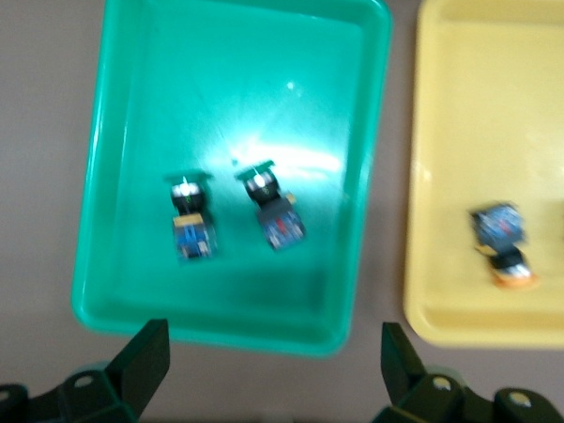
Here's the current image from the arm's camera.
Operator check: the yellow tray at [507, 93] left or right of TCP?
Right
Operator check: the green tray at [234, 57] left or right of TCP?
Left
Does the robot need to move its hand up or down, as its camera sees things, to point at the green tray at [234, 57]?
Up
